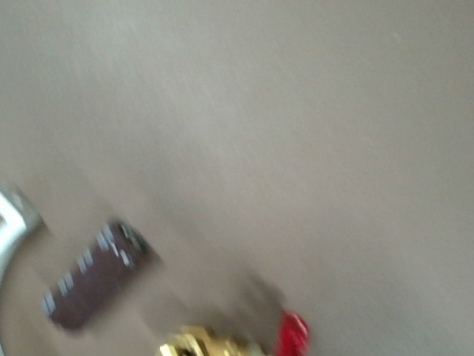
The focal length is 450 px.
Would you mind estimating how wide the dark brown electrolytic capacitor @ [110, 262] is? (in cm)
2.7 centimeters
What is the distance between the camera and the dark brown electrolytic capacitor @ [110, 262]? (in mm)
239 millimeters
